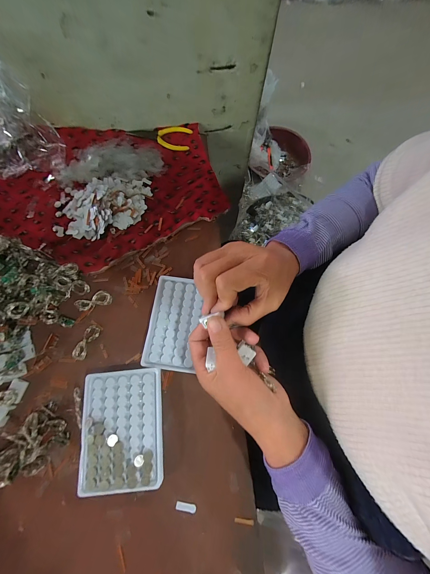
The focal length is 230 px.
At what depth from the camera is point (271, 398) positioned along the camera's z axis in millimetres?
226

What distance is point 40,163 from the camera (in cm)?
39.6

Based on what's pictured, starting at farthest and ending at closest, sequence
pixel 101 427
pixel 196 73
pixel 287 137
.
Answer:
pixel 287 137 → pixel 196 73 → pixel 101 427

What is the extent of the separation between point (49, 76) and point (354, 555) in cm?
68.3

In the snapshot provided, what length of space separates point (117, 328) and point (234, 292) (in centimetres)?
20.5

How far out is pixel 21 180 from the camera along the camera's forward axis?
392 millimetres

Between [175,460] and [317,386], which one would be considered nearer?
[317,386]

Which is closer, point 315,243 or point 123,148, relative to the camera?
point 315,243

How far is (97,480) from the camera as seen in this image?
10.39 inches

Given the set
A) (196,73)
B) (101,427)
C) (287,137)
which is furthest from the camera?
(287,137)

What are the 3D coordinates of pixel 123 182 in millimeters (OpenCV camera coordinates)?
(-157, -179, 390)

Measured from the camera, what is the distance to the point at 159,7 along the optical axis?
0.29 metres

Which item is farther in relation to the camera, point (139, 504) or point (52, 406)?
point (52, 406)

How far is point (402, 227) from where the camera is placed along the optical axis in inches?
8.35

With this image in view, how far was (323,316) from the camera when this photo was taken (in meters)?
0.26

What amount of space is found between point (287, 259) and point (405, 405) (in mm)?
165

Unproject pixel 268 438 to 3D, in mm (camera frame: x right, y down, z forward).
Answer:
(50, 143, 215)

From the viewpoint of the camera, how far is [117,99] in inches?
15.32

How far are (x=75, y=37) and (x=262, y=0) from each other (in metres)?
0.26

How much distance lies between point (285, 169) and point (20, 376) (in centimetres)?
150.6

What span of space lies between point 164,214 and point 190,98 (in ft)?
0.72

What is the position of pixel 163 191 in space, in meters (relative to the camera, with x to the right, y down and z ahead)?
(-0.089, -0.165, 0.393)

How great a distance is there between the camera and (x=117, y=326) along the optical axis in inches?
13.11
